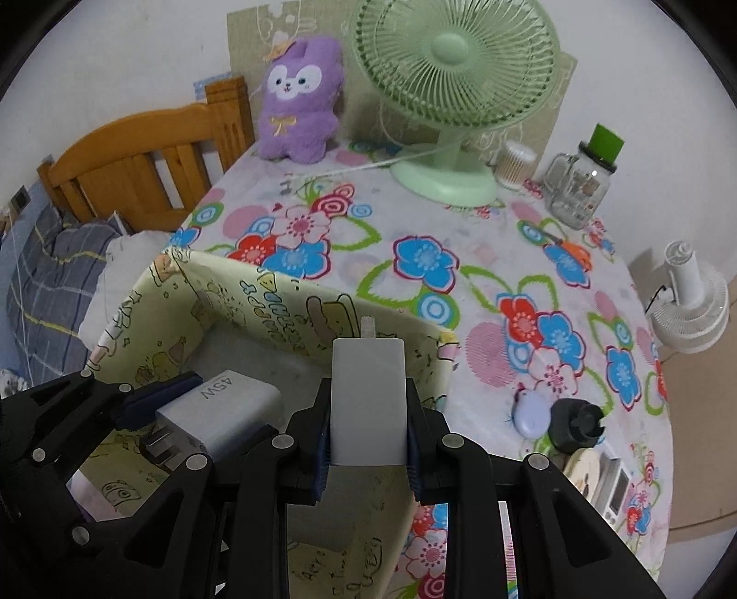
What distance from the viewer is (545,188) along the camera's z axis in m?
0.40

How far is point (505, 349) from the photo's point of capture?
0.793 feet

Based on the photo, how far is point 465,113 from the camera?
224 millimetres

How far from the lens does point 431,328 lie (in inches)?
5.43

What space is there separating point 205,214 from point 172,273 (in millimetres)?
211

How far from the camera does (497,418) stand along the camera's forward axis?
0.680ft

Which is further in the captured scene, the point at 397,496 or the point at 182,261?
the point at 182,261

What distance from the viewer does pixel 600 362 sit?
0.24m

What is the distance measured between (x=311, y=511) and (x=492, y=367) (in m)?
0.19

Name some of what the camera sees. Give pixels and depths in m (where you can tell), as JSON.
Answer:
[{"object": "green fan", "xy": [456, 92], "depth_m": 0.203}, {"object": "white fan", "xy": [691, 299]}, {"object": "floral tablecloth", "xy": [414, 230], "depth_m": 0.319}, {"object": "purple plush", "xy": [299, 101], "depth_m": 0.314}, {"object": "black cap", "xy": [581, 423], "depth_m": 0.189}, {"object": "cotton-swab jar", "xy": [513, 163], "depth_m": 0.368}]

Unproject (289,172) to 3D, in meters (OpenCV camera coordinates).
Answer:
(-0.115, -0.217, 0.380)

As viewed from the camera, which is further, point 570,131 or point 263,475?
point 570,131

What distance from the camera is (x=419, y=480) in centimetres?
6.8

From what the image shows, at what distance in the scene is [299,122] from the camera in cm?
33.7

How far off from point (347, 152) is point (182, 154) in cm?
37.2

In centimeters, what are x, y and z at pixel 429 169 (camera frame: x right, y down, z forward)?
(9.1, -21.0, 36.4)

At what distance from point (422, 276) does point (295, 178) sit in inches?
9.50

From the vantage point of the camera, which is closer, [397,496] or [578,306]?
[397,496]
